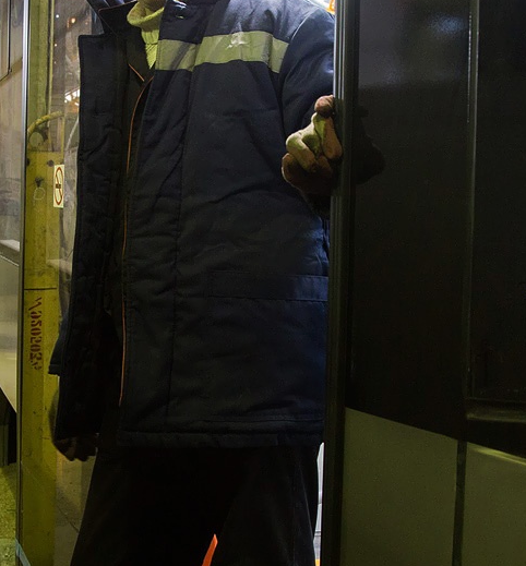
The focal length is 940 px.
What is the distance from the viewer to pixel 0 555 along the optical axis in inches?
152

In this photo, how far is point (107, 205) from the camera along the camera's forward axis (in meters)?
1.73

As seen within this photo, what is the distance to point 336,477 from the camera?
3.56 ft

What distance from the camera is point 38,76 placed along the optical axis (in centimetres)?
262

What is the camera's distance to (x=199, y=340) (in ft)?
4.91

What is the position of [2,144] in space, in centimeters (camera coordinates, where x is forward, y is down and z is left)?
(393, -58, 108)

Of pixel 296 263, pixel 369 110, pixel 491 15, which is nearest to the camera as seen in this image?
pixel 491 15

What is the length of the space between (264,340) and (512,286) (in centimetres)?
65

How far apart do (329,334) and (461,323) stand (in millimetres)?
218

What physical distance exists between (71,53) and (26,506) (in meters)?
1.27

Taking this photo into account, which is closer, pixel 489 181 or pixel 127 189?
pixel 489 181

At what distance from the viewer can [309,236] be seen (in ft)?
4.96

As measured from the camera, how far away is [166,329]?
153 centimetres

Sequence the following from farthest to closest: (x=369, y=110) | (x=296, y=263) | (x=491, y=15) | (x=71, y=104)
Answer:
(x=71, y=104)
(x=296, y=263)
(x=369, y=110)
(x=491, y=15)

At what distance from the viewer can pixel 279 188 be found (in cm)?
151

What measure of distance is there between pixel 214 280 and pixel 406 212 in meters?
0.58

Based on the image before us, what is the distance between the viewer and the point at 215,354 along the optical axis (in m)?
1.48

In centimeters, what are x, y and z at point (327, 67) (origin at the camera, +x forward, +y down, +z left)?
(150, -35, -10)

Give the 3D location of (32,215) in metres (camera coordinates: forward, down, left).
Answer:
(2.64, -0.19, 0.64)

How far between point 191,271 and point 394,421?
0.61 m

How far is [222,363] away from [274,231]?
224mm

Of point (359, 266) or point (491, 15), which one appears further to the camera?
point (359, 266)
